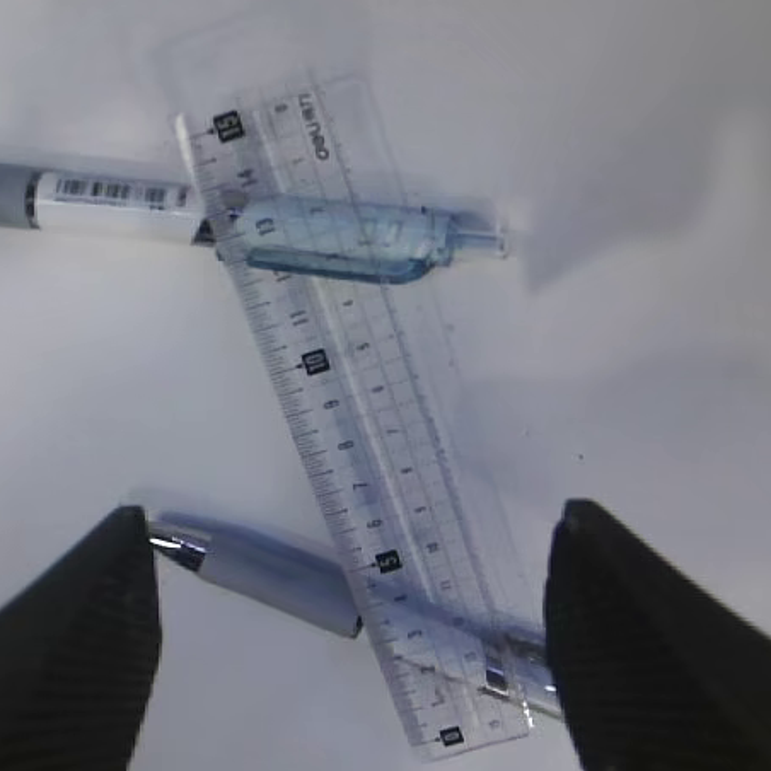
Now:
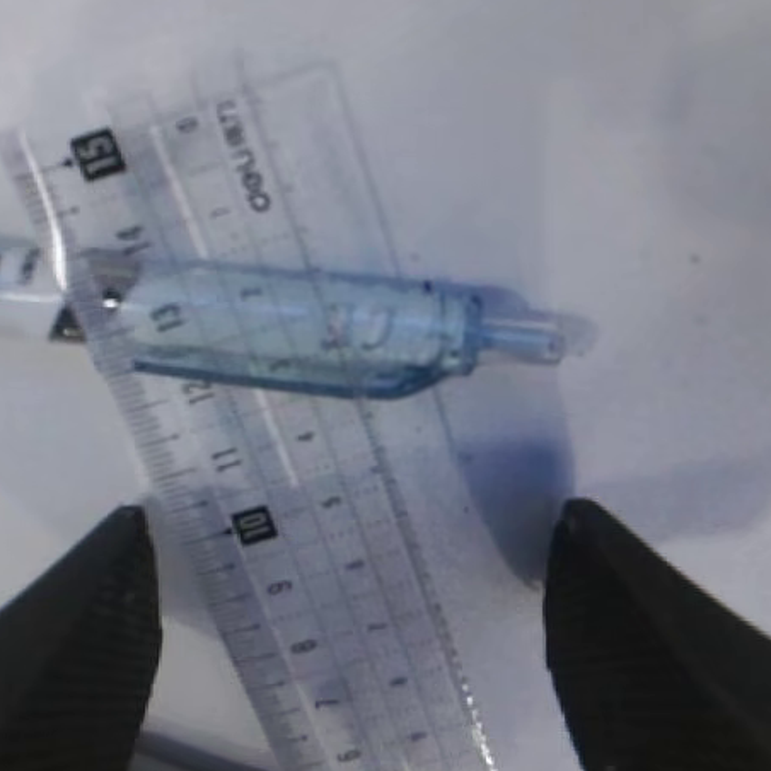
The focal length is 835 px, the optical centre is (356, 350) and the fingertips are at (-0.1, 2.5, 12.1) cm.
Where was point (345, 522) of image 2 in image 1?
[372, 360]
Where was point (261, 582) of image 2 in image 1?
[320, 400]
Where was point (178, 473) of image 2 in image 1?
[269, 327]
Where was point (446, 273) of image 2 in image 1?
[435, 203]
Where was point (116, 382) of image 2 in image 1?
[233, 268]
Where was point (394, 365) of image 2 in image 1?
[403, 258]
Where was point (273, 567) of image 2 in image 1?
[327, 390]
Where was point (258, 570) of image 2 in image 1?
[318, 392]
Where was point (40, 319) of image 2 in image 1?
[188, 228]
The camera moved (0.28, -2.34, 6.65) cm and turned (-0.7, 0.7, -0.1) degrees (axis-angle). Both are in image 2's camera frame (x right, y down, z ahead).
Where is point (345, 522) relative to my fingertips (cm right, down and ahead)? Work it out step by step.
Same point in image 1: (372, 360)
Lens distortion: small
Corrected for the turn = (372, 360) rotated by (0.7, -0.7, 0.1) degrees = (362, 350)
Disparity in y = 350 - 522 = -172 px
Pixels from centre = 350 - 350 = 0 px
Depth = (focal length × move down - pixels from centre × move ahead) / disparity = (835 × (-2.34) - 0 × 6.65) / (-172) = (-1953.9 - 0) / (-172) = -1953.9 / (-172) = 11.4 cm
Right of the camera = (x - centre x) × depth / focal length = (345 - 356) × 11.4 / 835 = -0.2 cm
Down from the camera = (y - centre y) × depth / focal length = (522 - 350) × 11.4 / 835 = 2.3 cm
From the fingertips = (right, down, depth) - fingertips = (-0.2, 2.3, 11.4) - (-0.1, 2.5, 12.1) = (-0.1, -0.2, -0.7) cm
Between the fingers? yes
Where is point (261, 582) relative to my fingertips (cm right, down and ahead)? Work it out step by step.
Same point in image 1: (320, 400)
Lens distortion: small
Corrected for the turn = (320, 400) rotated by (0.7, -0.7, 0.1) degrees = (310, 390)
Disparity in y = 390 - 582 = -192 px
Pixels from centre = 390 - 350 = 40 px
Depth = (focal length × move down - pixels from centre × move ahead) / disparity = (835 × (-2.34) - 40 × 6.65) / (-192) = (-1953.9 - 266) / (-192) = -2219.9 / (-192) = 11.6 cm
Right of the camera = (x - centre x) × depth / focal length = (261 - 356) × 11.6 / 835 = -1.3 cm
Down from the camera = (y - centre y) × depth / focal length = (582 - 350) × 11.6 / 835 = 3.2 cm
From the fingertips = (right, down, depth) - fingertips = (-1.3, 3.2, 11.6) - (-0.1, 2.5, 12.1) = (-1.2, 0.7, -0.5) cm
Between the fingers? yes
